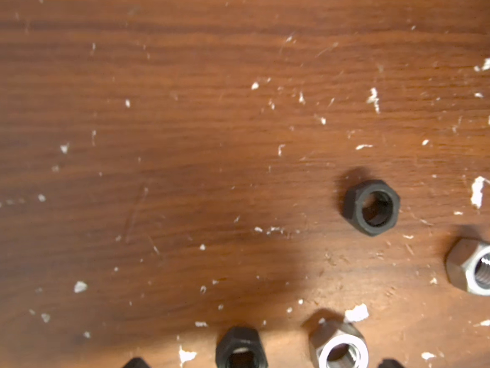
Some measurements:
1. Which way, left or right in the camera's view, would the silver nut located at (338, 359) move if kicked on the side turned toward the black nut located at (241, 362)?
right
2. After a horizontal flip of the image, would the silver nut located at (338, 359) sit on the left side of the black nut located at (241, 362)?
yes
